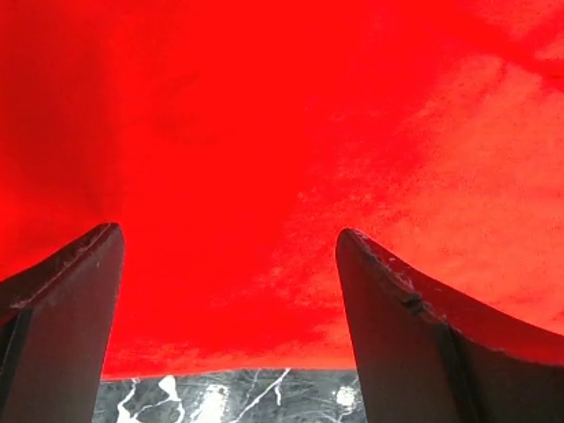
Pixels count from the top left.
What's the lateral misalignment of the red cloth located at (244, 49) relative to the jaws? 4 mm to the right.
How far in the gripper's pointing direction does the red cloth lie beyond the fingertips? Approximately 45 mm.
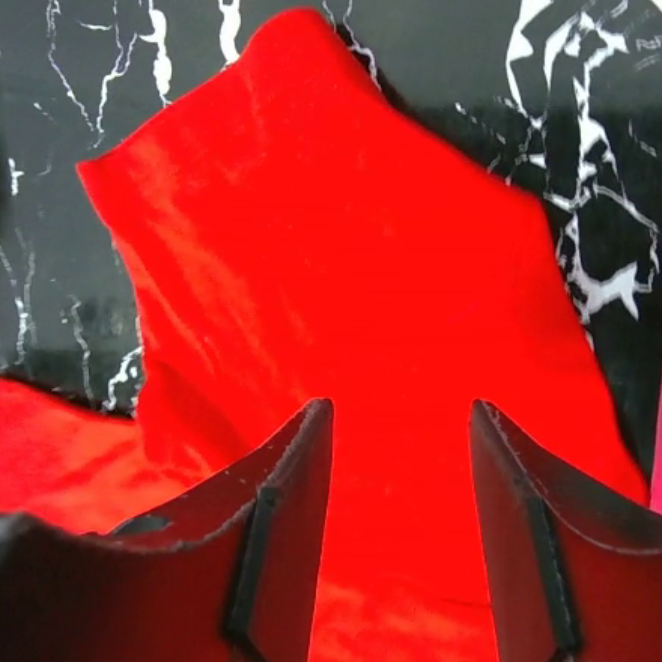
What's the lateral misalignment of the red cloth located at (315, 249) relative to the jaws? 29 mm to the left.
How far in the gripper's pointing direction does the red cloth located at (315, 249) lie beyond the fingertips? Approximately 71 mm.
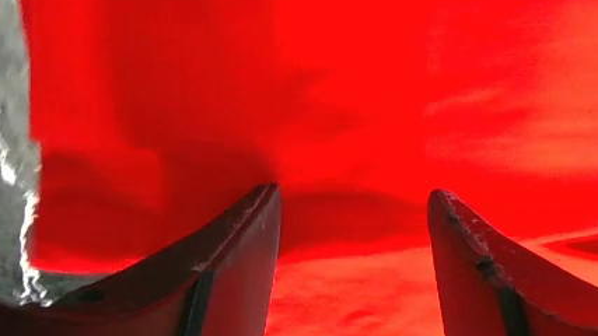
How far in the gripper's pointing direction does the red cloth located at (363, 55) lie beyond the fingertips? Approximately 23 mm.
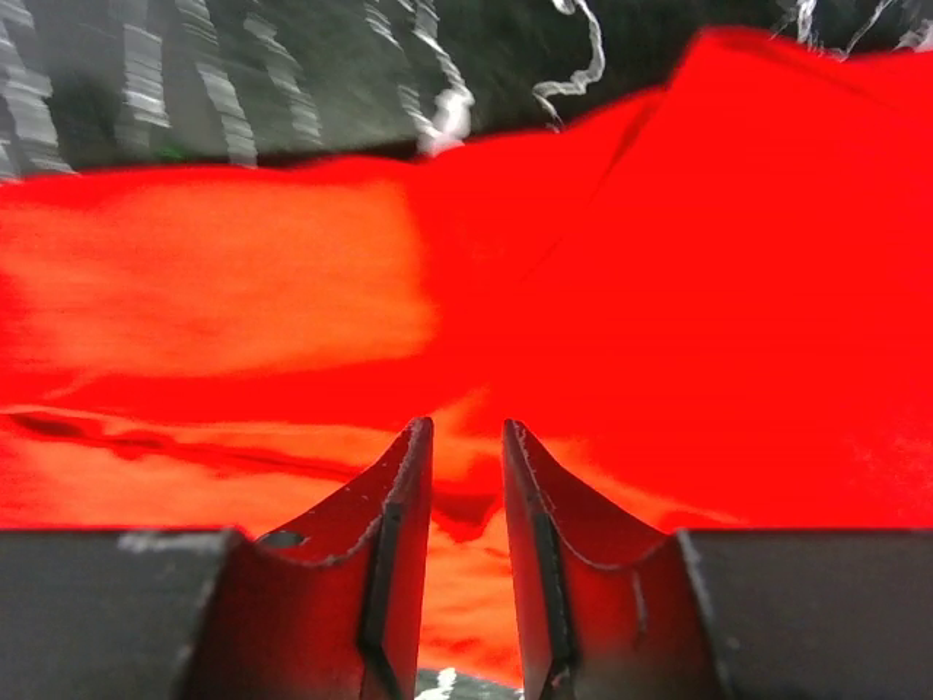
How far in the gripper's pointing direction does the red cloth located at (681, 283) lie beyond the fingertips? Approximately 29 mm.
